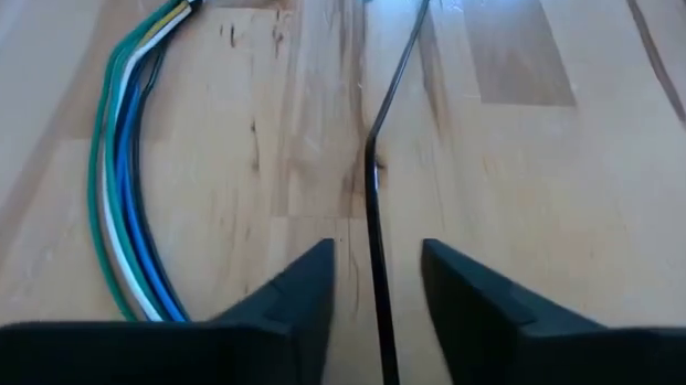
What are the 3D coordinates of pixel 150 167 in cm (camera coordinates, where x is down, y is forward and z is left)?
(-1.0, 13.7, 7.4)

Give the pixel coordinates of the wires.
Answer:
(380,254)

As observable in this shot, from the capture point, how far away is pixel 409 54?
17.1 centimetres

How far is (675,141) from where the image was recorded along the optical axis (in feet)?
0.504

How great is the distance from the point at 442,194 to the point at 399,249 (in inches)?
1.13

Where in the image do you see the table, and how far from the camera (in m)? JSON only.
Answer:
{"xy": [230, 193], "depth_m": 0.133}

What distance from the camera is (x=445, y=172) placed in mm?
142

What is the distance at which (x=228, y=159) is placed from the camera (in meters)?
0.140

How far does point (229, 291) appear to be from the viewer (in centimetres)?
11.7

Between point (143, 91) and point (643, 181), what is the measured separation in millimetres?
212

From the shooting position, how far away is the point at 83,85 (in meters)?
0.154

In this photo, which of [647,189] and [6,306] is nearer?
[6,306]

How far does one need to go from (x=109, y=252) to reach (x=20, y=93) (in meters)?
0.089

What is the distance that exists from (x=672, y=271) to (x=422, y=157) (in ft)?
0.321

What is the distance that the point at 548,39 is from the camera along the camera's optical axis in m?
0.180

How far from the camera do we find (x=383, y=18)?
0.182m

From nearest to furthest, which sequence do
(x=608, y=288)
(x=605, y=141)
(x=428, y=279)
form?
(x=428, y=279)
(x=608, y=288)
(x=605, y=141)

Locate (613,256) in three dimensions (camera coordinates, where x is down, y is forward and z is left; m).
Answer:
(0.023, 0.129, -0.099)

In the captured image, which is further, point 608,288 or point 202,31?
point 202,31
